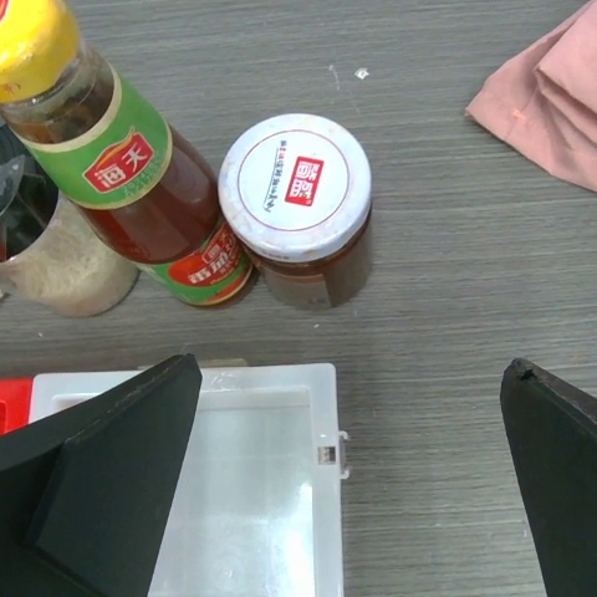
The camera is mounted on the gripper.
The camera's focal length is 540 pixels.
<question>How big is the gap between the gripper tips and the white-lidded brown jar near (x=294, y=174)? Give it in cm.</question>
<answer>9.7</answer>
